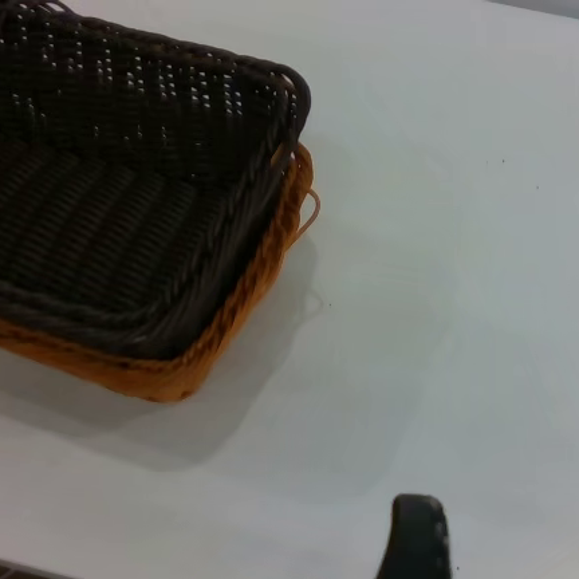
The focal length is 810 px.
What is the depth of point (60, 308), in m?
0.389
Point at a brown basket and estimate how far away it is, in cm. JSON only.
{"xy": [203, 355], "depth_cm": 43.2}
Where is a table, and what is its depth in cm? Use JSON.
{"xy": [558, 241], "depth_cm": 60.6}
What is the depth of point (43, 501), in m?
0.485
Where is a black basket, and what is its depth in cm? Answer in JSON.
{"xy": [74, 201], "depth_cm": 55.2}
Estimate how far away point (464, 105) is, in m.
0.679
